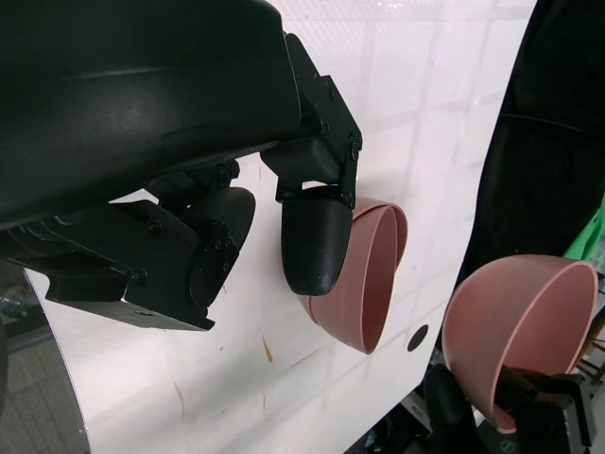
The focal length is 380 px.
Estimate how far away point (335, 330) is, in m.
0.306
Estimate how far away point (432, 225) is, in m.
0.510
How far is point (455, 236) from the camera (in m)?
0.582
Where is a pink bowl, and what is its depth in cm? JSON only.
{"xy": [352, 312], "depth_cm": 27.8}
